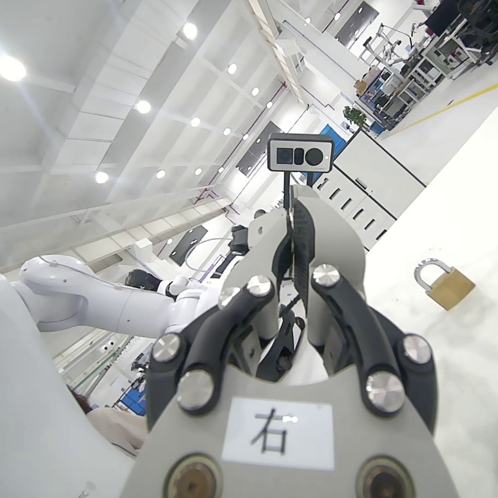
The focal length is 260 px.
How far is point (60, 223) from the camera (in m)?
4.366
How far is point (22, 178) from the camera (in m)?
3.404
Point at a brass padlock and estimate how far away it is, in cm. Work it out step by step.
Pixel: (452, 286)
Edges: (429, 296), (452, 268)
Size in the image = √((452 − 429)² + (296 − 268)²) = 36 px
Physical size ≈ 4.2 cm
Distance = focal length × physical size / size in the image = 260 × 4.2 / 36 = 30.3 cm
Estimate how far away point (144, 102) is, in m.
4.209
